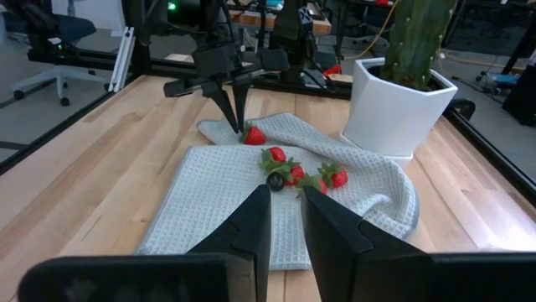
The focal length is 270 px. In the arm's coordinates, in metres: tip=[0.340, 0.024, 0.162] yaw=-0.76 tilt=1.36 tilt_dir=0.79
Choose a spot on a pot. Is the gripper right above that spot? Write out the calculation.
Pot: pixel (392, 113)
Spot straight below the gripper: below the picture
Offset right in the picture ≈ 0.167 m
Offset up in the picture ≈ 0.258 m
Picture right, in the arm's axes = (cos(yaw), sin(yaw)) = (cos(-0.76), sin(-0.76)) = (0.725, -0.689)
Picture up, in the arm's axes = (-sin(yaw), cos(yaw)) = (0.689, 0.725)
Move = offset right × picture right + offset up × picture up = 0.167 × (0.725, -0.689) + 0.258 × (0.689, 0.725) = (0.299, 0.072) m
New position = tip + move = (0.340, 0.024) + (0.299, 0.072) = (0.639, 0.096) m
Distance to move = √(0.299² + 0.072²) = 0.308 m
Lined up (within 0.02 m)? 0.308 ≥ 0.02, so no
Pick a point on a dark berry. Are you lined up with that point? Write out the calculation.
Dark berry: pixel (275, 181)
Spot straight below the gripper: below the picture
Offset right in the picture ≈ 0.014 m
Offset up in the picture ≈ 0.197 m
Picture right, in the arm's axes = (cos(yaw), sin(yaw)) = (cos(-0.76), sin(-0.76)) = (0.725, -0.689)
Picture up, in the arm's axes = (-sin(yaw), cos(yaw)) = (0.689, 0.725)
Move = offset right × picture right + offset up × picture up = 0.014 × (0.725, -0.689) + 0.197 × (0.689, 0.725) = (0.146, 0.133) m
New position = tip + move = (0.340, 0.024) + (0.146, 0.133) = (0.486, 0.157) m
Distance to move = √(0.146² + 0.133²) = 0.197 m
Lined up (within 0.02 m)? 0.197 ≥ 0.02, so no
